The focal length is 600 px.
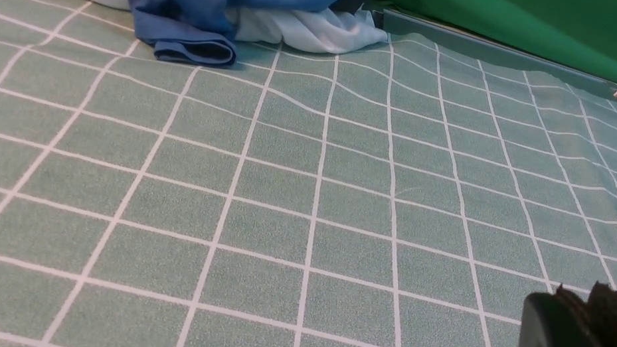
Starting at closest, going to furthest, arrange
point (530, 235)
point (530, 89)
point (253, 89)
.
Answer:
point (530, 235) → point (253, 89) → point (530, 89)

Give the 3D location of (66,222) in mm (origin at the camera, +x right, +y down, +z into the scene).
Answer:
(-114, 23, 294)

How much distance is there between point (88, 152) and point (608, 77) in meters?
0.565

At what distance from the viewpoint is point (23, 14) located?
43.4cm

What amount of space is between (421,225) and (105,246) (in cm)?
18.0

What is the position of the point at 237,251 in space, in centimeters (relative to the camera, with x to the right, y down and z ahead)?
(-3.6, 4.0, 30.7)

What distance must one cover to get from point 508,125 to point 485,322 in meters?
0.244

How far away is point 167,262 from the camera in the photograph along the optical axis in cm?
29.0

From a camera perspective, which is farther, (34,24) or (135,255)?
(34,24)

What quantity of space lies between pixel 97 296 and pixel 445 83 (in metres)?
0.372

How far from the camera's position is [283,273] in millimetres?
303

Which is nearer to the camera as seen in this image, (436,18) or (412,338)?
(412,338)

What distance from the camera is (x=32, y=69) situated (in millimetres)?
385

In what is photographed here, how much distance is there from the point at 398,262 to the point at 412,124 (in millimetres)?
161

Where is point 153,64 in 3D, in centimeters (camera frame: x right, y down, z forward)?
(-10.7, -7.6, 42.7)

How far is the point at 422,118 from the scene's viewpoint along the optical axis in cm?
47.5

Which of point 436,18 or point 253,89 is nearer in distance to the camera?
point 253,89

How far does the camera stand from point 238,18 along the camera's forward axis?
0.473 meters

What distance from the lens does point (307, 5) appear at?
478 millimetres

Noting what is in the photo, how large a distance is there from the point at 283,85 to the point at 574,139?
10.27 inches

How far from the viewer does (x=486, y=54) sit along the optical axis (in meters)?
0.617

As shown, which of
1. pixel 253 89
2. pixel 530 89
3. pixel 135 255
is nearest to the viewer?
pixel 135 255

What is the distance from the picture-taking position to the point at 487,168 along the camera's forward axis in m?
0.440
